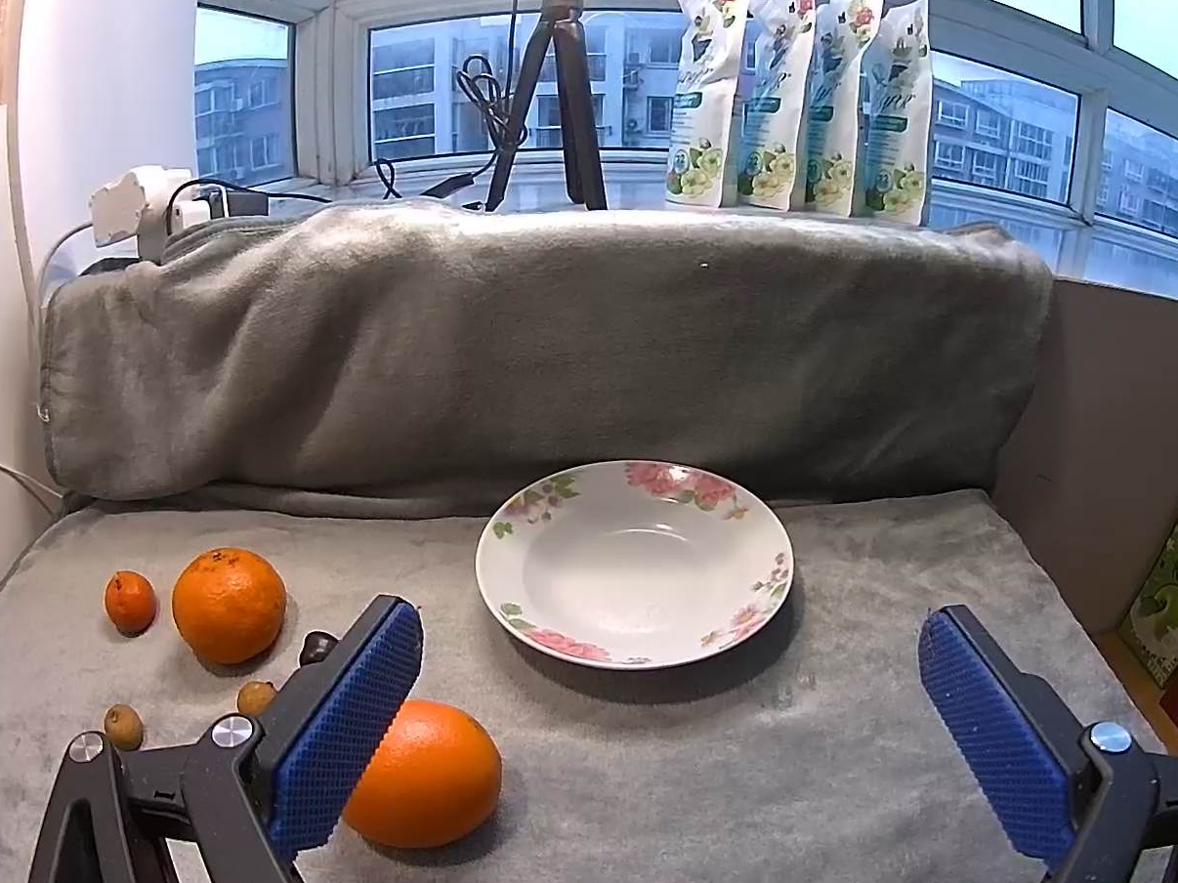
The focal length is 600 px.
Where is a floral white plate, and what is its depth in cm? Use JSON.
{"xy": [634, 563], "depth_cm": 36.8}
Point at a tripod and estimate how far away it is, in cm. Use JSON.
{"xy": [578, 111], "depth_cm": 39.0}
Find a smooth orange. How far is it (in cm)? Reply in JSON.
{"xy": [428, 772], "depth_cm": 18.6}
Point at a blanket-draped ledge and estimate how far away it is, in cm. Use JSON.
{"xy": [516, 346], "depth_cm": 35.5}
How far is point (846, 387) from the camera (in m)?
0.397
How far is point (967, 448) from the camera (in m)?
0.424
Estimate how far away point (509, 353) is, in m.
0.356
